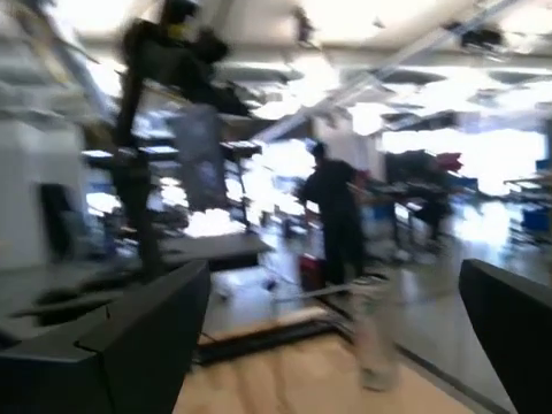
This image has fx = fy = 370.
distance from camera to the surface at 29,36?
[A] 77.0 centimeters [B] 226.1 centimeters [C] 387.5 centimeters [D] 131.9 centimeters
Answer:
[C]
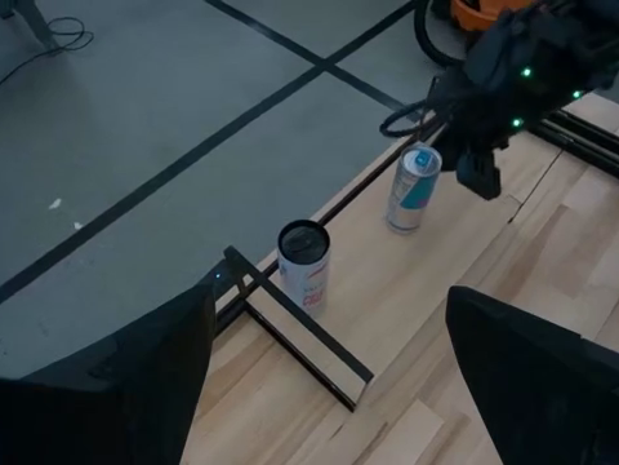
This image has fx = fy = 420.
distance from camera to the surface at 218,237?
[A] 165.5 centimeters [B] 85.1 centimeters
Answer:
[A]
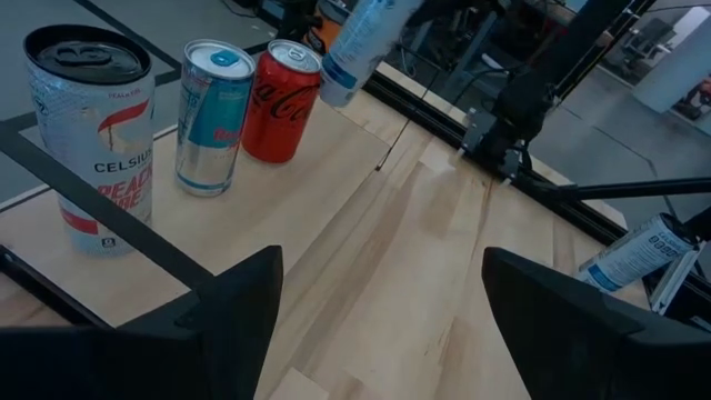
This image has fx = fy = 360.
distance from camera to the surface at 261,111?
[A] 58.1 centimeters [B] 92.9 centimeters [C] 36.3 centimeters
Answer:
[C]
